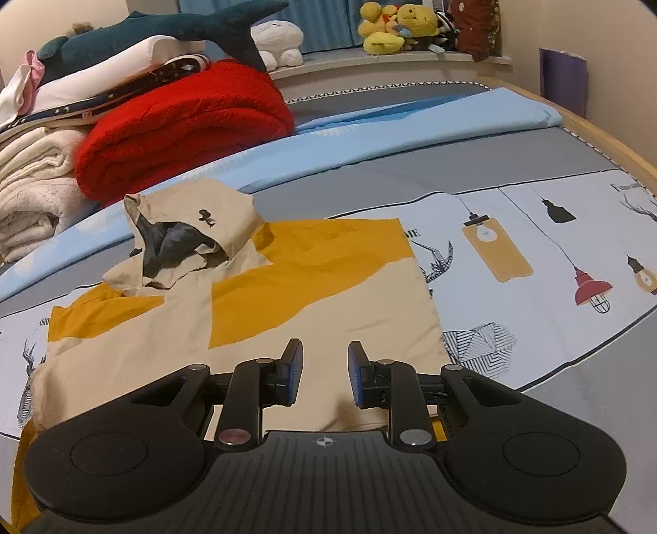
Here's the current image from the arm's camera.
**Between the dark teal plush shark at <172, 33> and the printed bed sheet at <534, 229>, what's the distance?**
around 93.2 centimetres

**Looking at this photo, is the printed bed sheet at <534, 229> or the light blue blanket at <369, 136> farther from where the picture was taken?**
the light blue blanket

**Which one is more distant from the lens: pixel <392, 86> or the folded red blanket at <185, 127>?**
pixel <392, 86>

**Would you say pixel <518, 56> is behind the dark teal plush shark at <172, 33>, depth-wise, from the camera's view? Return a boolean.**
true

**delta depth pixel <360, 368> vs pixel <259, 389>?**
around 2.1 centimetres

